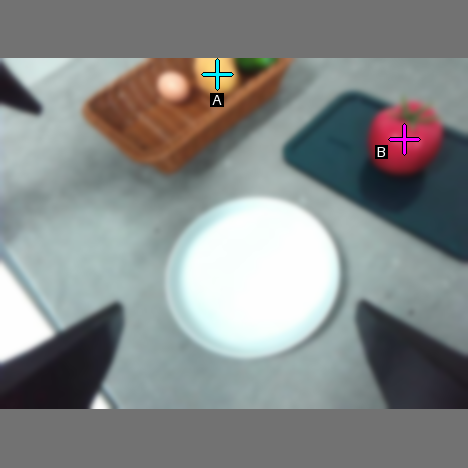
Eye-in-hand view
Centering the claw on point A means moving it 1.2 inches left and 4.4 inches up.
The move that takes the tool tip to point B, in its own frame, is 6.8 inches right, 1.5 inches up and 10.1 inches forward.
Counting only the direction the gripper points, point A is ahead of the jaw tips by 15.9 inches.
